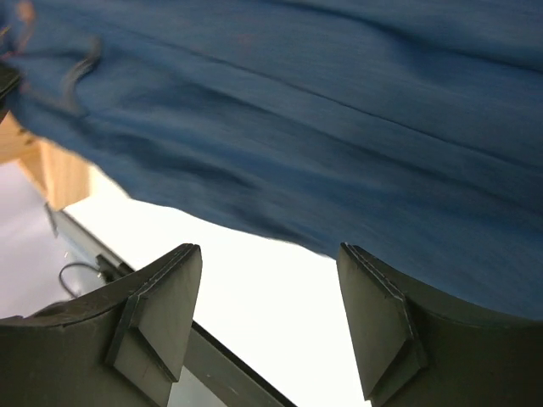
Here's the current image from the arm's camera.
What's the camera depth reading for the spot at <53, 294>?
Approx. 81.4 centimetres.

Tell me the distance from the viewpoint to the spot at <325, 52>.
Approx. 17.2 centimetres.

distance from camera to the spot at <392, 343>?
Approx. 8.4 centimetres.

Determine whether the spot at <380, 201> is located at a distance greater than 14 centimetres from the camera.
Yes.

